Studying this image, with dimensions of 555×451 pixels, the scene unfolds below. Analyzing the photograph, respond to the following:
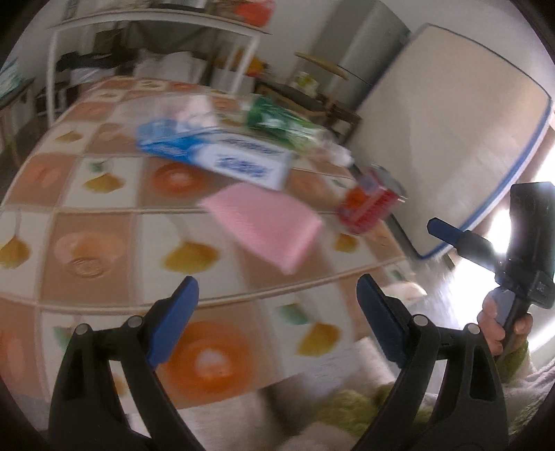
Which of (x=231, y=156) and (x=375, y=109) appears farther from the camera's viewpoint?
(x=375, y=109)

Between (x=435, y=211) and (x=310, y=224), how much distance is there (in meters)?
1.486

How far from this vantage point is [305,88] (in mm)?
1760

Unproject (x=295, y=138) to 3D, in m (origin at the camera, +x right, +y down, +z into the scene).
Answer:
(0.031, -0.151, 0.370)

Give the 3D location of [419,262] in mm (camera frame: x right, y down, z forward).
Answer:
(1029, 301, 1285)

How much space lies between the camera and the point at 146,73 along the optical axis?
0.873 metres

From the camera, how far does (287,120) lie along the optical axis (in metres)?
0.359

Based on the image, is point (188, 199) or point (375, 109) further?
point (375, 109)

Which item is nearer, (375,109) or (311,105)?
(311,105)

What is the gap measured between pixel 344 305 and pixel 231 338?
0.407ft

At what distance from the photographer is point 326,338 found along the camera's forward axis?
17.6 cm

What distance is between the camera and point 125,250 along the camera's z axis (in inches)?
5.77

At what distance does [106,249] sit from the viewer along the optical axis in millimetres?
137

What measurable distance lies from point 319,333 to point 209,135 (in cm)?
23.6

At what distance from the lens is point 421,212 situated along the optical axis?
1.316m

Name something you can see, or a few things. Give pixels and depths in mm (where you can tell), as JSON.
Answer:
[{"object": "mattress", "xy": [444, 132], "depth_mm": 1119}, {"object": "pink cloth", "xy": [267, 222], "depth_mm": 197}, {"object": "patterned tablecloth", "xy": [87, 243]}, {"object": "red can", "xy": [368, 205], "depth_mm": 259}, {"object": "blue-and-white carton", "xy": [215, 156], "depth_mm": 214}, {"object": "green wrapper", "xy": [278, 121], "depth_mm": 360}]

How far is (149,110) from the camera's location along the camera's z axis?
0.308 metres

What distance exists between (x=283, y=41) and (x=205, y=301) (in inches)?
97.23
